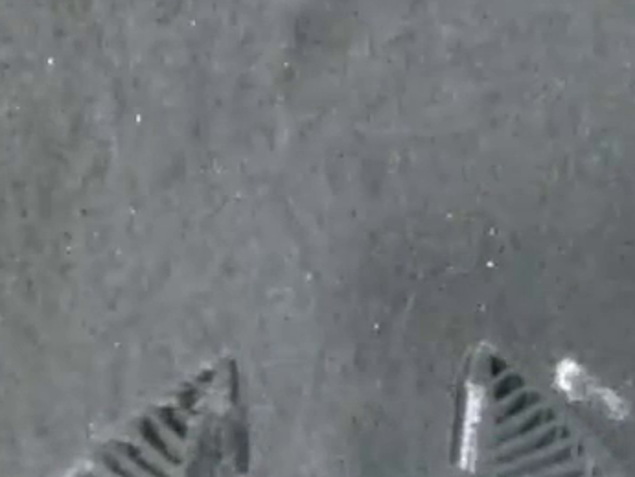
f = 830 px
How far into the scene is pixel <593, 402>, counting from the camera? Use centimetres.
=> About 14.5 cm.
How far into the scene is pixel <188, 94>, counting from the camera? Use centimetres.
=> About 14.9 cm.
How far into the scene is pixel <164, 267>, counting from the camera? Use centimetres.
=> About 15.0 cm.
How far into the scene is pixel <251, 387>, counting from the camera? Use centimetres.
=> About 14.9 cm.
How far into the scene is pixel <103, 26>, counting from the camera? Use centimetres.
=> About 15.0 cm.
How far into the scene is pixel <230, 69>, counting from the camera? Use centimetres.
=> About 14.9 cm.
